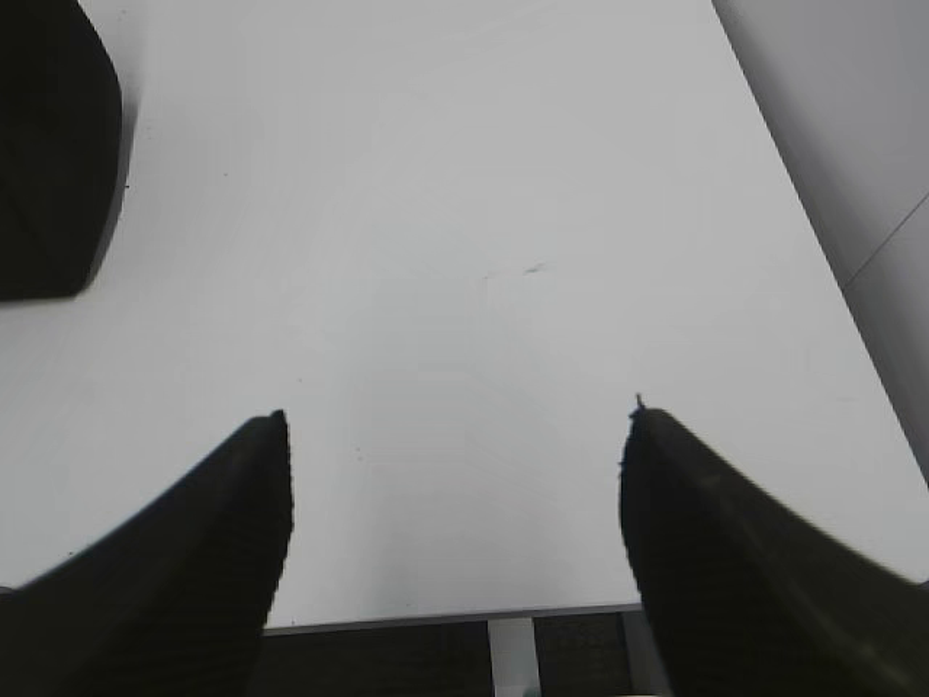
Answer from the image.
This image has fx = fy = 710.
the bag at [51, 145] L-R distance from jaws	Left: 189 mm
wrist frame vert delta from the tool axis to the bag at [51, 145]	Up: 9 mm
